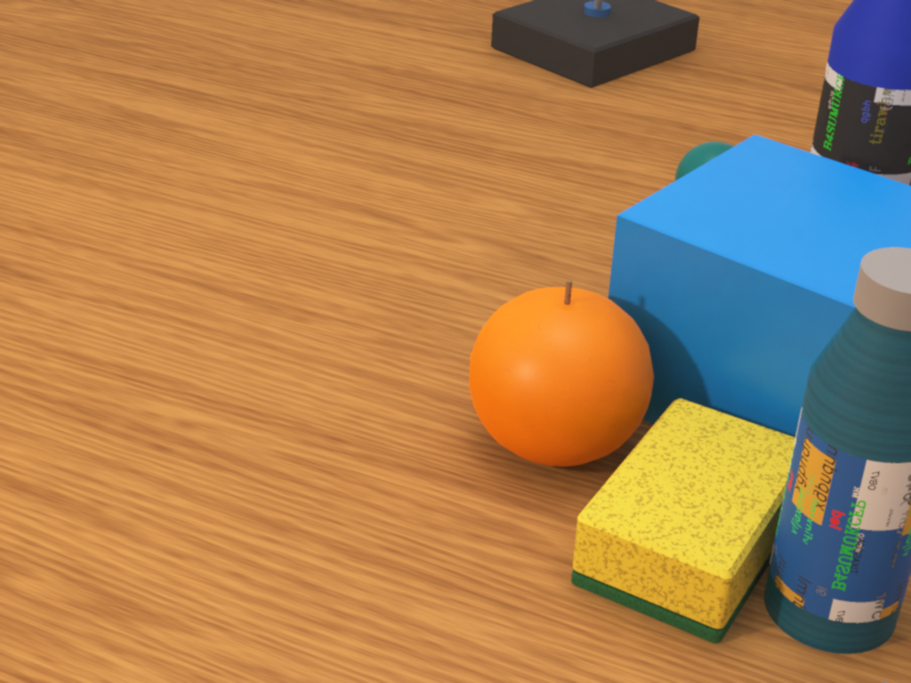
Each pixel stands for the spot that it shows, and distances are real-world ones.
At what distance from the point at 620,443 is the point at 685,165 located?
240 millimetres

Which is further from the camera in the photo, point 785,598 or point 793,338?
point 793,338

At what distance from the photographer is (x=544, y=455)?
1.812ft

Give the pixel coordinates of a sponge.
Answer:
(686, 520)

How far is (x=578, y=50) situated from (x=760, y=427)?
432 mm

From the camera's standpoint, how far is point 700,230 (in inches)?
22.01

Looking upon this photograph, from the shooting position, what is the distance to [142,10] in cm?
101.8

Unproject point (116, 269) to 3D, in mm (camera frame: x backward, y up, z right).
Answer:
(-700, 36, -170)

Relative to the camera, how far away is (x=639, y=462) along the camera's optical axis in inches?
20.72

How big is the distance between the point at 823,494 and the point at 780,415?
0.096 metres

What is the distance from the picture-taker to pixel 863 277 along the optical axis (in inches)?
17.10

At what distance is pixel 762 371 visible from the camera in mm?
553

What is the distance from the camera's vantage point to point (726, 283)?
547mm

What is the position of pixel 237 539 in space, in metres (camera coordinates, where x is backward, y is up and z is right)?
(-0.531, -0.075, -0.082)

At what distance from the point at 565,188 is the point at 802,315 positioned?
285 mm

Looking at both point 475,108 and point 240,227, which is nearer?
point 240,227

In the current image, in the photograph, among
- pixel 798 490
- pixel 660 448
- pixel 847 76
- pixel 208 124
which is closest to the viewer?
pixel 798 490

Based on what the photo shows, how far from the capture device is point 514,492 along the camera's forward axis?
56.1 cm
